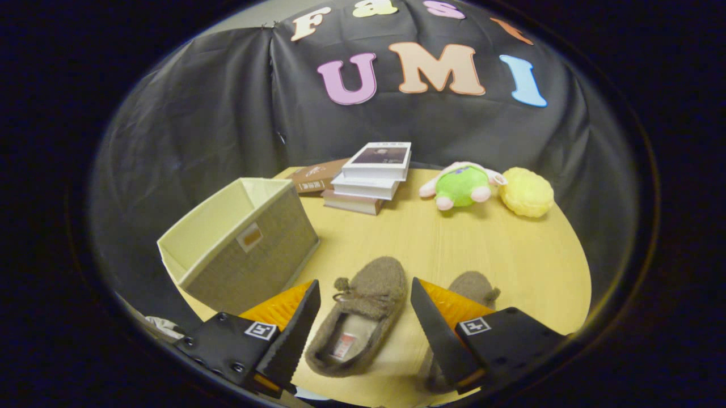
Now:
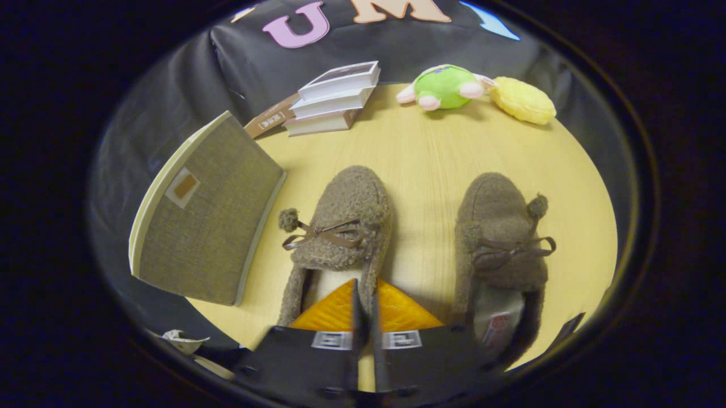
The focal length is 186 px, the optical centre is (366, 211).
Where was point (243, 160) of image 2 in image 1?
[294, 226]
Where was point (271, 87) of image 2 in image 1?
[312, 143]
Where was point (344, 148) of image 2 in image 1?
[371, 232]
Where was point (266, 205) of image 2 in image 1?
[301, 263]
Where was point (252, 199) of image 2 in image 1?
[292, 257]
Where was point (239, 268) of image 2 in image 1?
hidden
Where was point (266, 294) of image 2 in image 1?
hidden
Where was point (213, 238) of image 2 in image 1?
[257, 280]
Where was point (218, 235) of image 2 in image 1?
[261, 278]
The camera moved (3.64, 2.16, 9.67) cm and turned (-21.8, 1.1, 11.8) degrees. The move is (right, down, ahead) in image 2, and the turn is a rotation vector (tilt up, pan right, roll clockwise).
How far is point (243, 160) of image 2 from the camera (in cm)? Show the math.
Same point in image 1: (294, 226)
Lens distortion: too large to triangulate
Estimated depth ≈ 21.4 cm
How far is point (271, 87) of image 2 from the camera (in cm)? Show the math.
Same point in image 1: (312, 143)
Lens distortion: too large to triangulate
Estimated depth ≈ 59.6 cm
